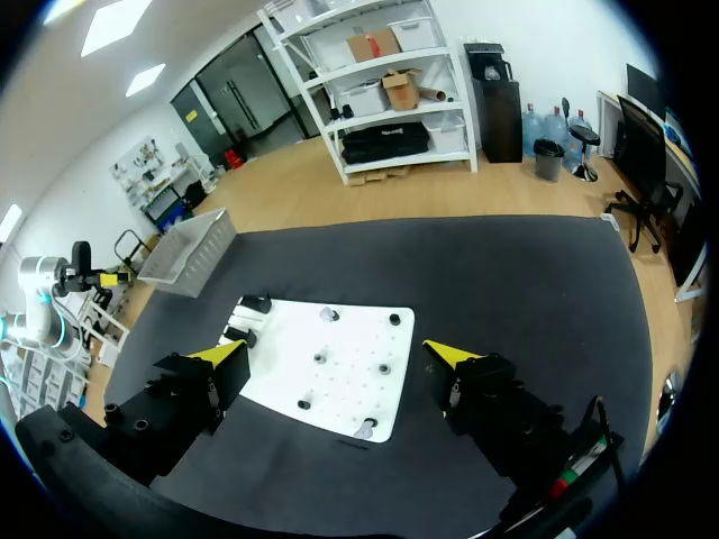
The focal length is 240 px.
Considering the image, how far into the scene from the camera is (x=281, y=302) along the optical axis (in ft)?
1.173

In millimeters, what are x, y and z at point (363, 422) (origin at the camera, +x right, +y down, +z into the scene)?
(20, 164, 203)

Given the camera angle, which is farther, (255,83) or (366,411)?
(255,83)

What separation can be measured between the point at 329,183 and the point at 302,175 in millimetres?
573

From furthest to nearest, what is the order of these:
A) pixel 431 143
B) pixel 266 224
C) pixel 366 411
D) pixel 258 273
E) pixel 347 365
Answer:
pixel 266 224
pixel 431 143
pixel 258 273
pixel 347 365
pixel 366 411

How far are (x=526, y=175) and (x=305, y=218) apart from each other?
188.3cm

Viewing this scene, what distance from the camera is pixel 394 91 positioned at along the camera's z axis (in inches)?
49.65

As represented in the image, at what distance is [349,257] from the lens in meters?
0.377

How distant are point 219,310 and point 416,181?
5.763ft

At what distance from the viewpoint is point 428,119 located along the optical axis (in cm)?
164.2

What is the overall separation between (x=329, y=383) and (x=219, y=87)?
4.892 m

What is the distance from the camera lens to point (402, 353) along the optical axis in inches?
9.56

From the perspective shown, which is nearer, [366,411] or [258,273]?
[366,411]

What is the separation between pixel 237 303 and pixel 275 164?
348.8cm

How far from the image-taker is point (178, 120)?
11.989ft

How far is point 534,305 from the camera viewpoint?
21.3 centimetres

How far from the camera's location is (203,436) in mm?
242

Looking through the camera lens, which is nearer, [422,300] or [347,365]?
[347,365]

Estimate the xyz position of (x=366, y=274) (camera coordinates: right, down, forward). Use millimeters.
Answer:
(33, 18, 342)

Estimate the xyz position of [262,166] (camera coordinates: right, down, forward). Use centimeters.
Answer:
(-137.1, -161.2, 362.4)

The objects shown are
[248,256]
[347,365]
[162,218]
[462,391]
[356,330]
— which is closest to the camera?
[462,391]

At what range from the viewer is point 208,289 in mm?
477

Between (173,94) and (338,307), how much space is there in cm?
591.0
